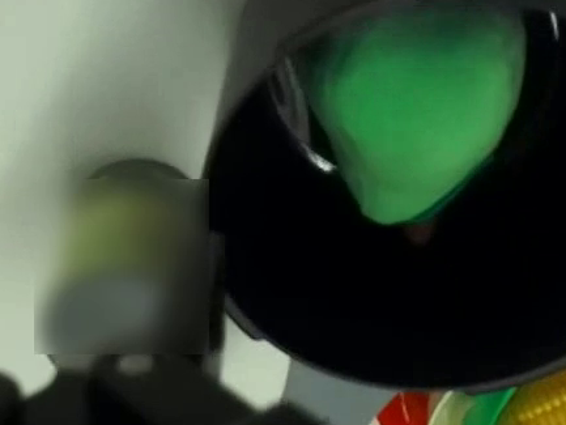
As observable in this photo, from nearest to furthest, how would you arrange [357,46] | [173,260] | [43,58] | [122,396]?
[122,396] → [357,46] → [173,260] → [43,58]

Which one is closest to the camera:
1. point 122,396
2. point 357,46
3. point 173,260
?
point 122,396

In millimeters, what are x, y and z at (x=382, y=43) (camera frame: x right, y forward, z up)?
(22, 214, 38)

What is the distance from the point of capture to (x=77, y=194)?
31.0 centimetres

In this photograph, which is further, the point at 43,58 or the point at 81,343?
the point at 43,58

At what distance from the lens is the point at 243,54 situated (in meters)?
0.229

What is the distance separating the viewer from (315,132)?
0.293 meters

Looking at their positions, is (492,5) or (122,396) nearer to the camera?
(122,396)

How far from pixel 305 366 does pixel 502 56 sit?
0.099 meters

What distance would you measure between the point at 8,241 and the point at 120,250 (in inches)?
2.86

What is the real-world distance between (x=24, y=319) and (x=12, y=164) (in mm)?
62

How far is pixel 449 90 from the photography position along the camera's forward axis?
220 mm

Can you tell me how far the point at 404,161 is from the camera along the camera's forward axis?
0.233 metres

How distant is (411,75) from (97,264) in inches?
3.94

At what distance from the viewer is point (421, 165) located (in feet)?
0.769

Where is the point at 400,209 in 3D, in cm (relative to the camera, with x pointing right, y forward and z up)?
(3.2, 26.4, 0.1)

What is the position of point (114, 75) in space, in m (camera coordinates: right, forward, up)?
(-0.051, 0.288, 0.042)

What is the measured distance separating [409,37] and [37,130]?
134 mm

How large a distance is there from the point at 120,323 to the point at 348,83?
3.69 inches

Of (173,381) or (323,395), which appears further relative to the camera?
(323,395)

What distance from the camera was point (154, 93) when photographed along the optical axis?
0.956 feet

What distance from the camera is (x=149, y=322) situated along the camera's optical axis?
260 millimetres

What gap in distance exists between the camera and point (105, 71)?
28.7cm
